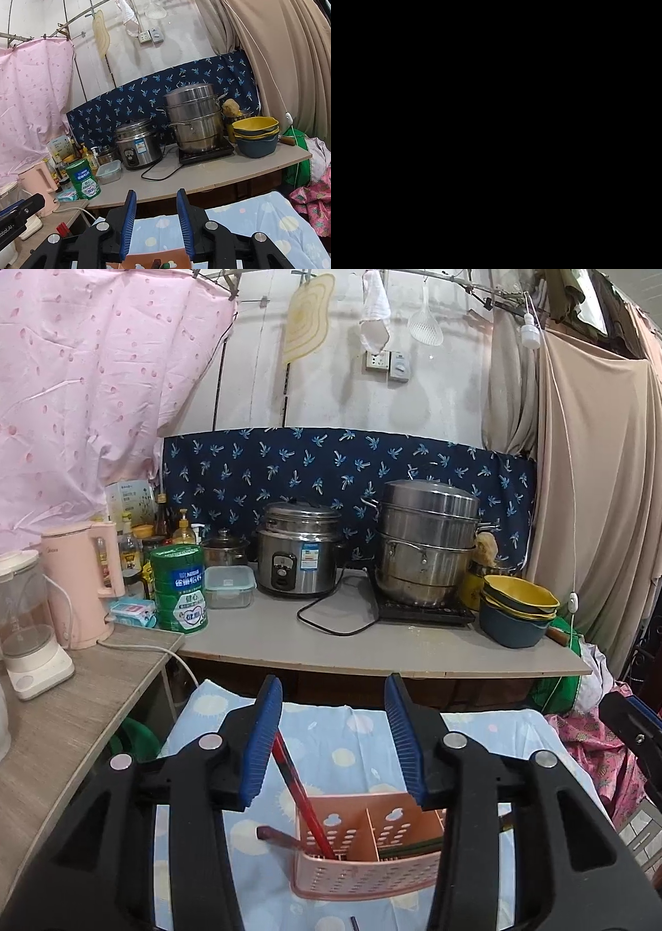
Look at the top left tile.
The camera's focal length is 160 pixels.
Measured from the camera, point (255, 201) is 44.0 centimetres away.
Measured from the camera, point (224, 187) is 69.3 centimetres away.
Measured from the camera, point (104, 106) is 114.7 centimetres away.
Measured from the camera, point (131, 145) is 88.2 centimetres away.
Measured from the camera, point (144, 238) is 40.9 centimetres away.
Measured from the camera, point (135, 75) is 118.8 centimetres away.
